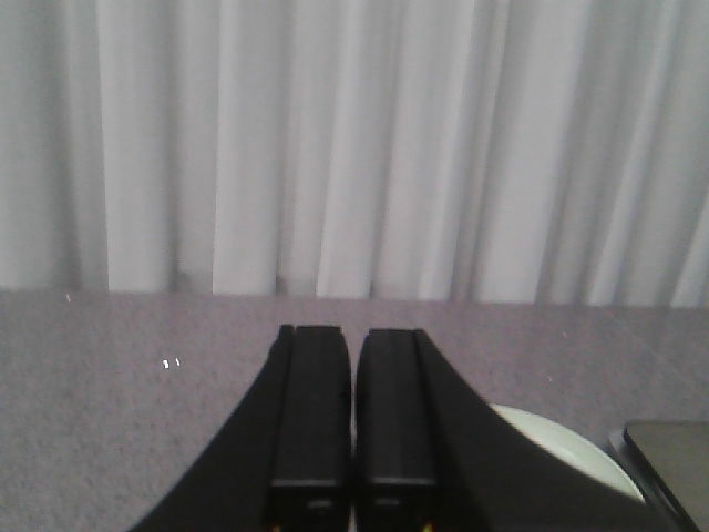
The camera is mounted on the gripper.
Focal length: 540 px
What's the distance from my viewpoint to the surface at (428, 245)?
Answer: 0.757 m
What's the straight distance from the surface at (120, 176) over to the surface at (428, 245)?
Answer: 0.413 m
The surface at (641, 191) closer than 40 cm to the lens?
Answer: no
